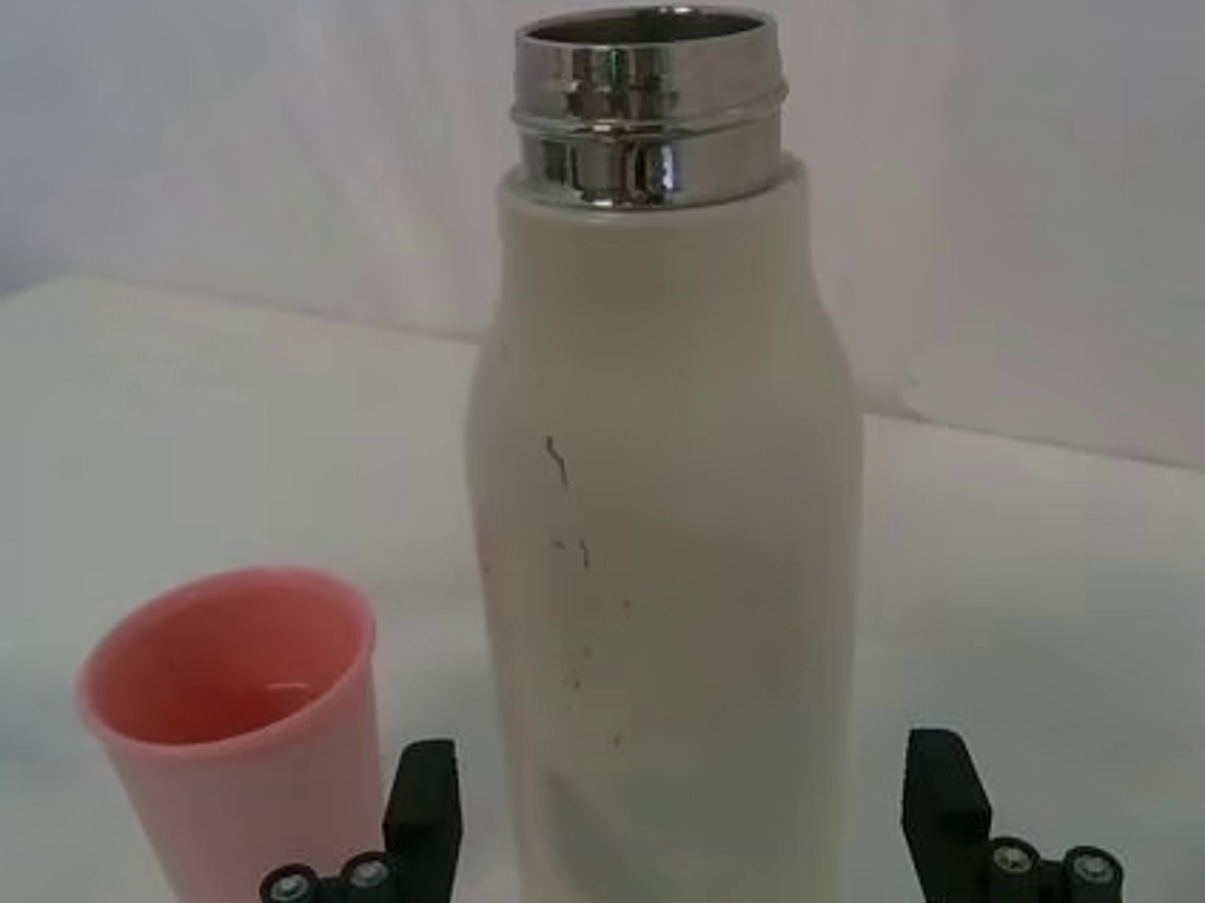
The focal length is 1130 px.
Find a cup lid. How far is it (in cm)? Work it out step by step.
Location: (246, 747)
Edge pixels: (141, 819), (375, 701)
Span in pixels = √((375 − 141)² + (819 − 701)²) = 262 px
Actual span ≈ 5.7 cm
Depth = focal length × actual span / span in pixels = 1130 × 5.7 / 262 = 24.6 cm
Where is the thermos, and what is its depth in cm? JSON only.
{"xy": [659, 534], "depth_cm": 17.0}
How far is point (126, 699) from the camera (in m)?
0.27
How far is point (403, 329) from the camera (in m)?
0.66
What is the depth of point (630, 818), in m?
0.20
